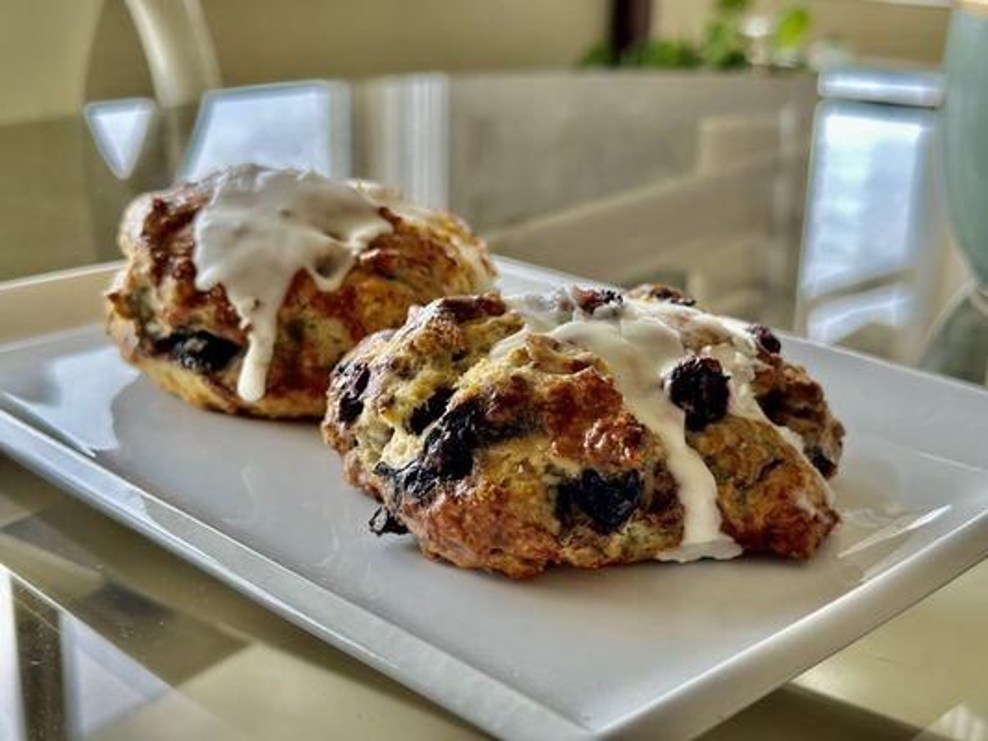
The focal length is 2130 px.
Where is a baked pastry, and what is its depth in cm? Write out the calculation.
Pixel: (586, 434)
Opposite edges: (327, 415), (838, 452)
Size in the image = sqrt((838 - 327)^2 + (452 - 415)^2) = 512 px
Physical size ≈ 9.9 cm
Depth = focal length * physical size / size in the image = 2130 * 9.9 / 512 = 41.2 cm
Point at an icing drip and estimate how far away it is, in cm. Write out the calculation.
Pixel: (644, 389)
Opposite edges: (564, 293), (740, 551)
Size in the image = sqrt((740 - 564)^2 + (551 - 293)^2) = 312 px
Physical size ≈ 6.1 cm
Depth = focal length * physical size / size in the image = 2130 * 6.1 / 312 = 41.6 cm
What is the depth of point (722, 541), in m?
0.41
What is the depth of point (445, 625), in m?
0.39
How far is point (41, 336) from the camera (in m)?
0.53
